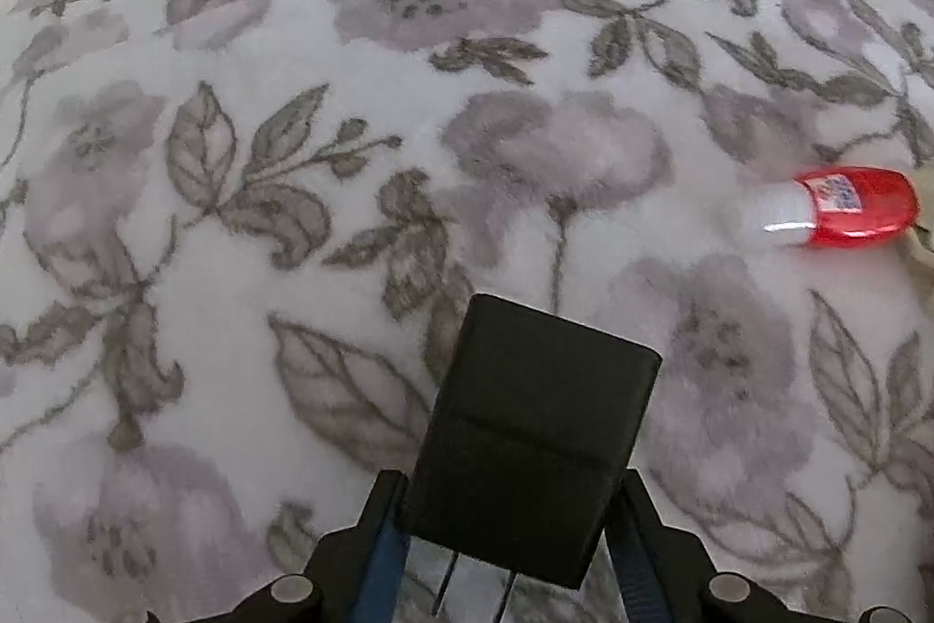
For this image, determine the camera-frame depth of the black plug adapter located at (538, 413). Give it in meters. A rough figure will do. 0.10
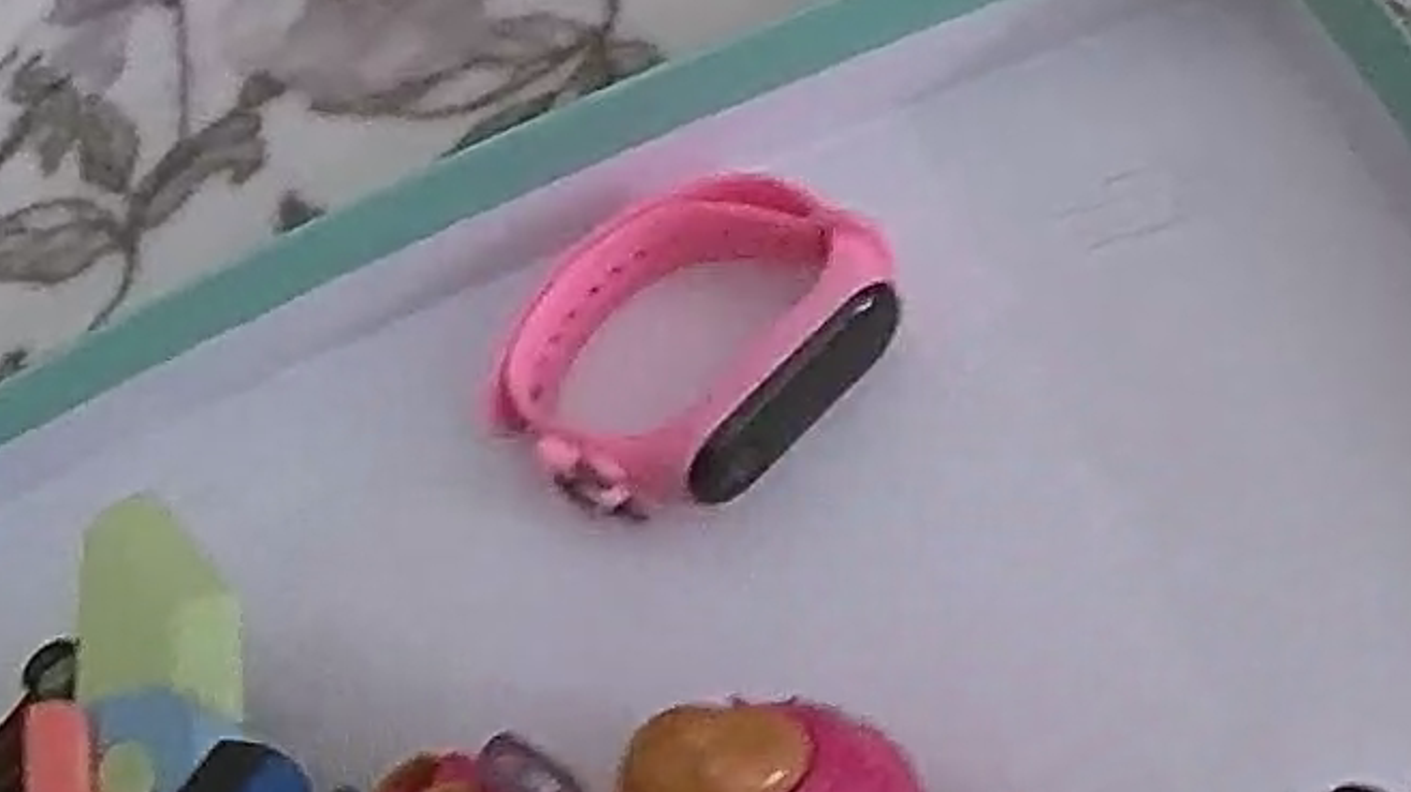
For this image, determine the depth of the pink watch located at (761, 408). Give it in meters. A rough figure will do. 0.20
